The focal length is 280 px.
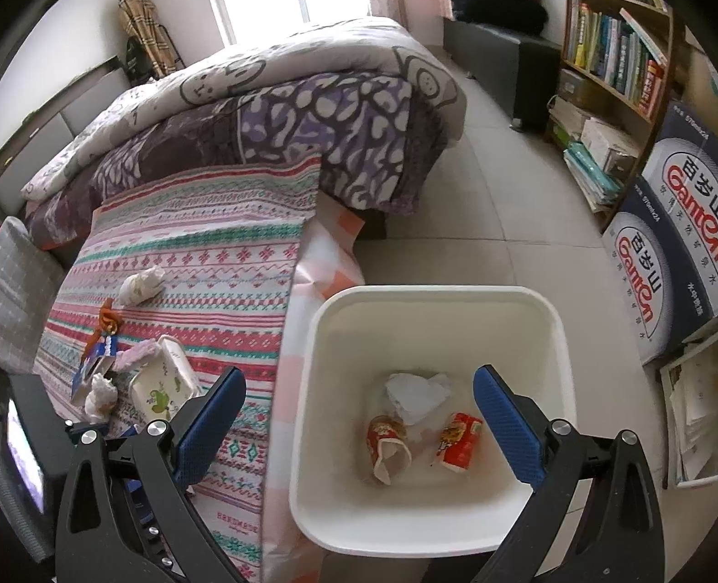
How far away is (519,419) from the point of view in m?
0.07

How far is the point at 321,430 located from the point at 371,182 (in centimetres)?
32.3

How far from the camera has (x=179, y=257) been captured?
11.79 inches

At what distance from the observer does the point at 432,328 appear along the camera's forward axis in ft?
0.90

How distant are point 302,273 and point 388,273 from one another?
1.069 ft

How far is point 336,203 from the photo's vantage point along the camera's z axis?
17.36 inches

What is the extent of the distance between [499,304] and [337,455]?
0.23 meters

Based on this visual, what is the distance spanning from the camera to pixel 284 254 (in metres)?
0.28

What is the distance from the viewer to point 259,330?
0.24 metres

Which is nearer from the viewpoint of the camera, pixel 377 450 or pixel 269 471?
pixel 269 471

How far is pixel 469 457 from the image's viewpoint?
345 millimetres

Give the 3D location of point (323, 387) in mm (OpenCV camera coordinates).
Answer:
(-31, 85, 237)

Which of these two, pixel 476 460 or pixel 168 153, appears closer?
pixel 476 460

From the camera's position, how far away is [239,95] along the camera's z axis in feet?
1.25

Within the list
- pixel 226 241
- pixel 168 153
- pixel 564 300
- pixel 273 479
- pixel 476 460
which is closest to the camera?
pixel 273 479

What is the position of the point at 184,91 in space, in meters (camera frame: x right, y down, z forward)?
(-0.357, -0.408, 0.380)

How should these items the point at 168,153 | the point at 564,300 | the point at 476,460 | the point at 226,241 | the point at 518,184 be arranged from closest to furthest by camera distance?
the point at 226,241 → the point at 476,460 → the point at 168,153 → the point at 564,300 → the point at 518,184

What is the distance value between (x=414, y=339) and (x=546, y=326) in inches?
5.59

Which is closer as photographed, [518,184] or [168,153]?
[168,153]

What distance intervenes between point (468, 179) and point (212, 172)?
63.6 centimetres

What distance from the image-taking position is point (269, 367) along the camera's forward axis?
22.0cm

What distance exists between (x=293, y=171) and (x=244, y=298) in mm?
227

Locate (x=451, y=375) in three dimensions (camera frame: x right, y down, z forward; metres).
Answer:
(0.137, 0.125, 0.392)
